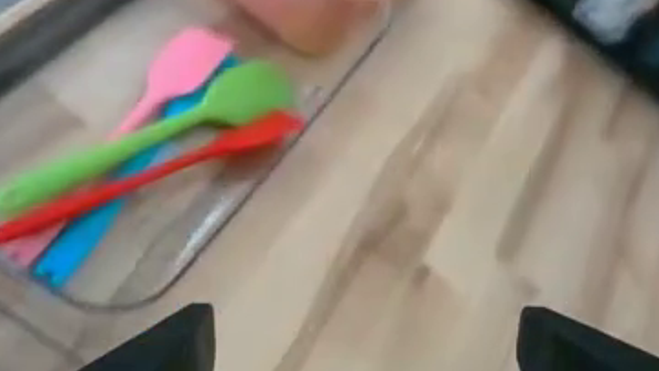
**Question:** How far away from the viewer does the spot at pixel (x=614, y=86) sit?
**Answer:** roughly 23.1 in

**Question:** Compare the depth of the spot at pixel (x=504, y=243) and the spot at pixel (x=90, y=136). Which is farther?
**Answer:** the spot at pixel (x=504, y=243)

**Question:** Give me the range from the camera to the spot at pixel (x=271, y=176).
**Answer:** roughly 15.6 in

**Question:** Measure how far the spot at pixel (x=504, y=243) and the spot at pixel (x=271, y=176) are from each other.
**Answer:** roughly 7.2 in

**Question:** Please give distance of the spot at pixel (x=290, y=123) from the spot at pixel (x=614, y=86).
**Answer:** roughly 14.1 in

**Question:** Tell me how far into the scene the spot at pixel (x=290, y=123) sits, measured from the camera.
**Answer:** roughly 16.0 in

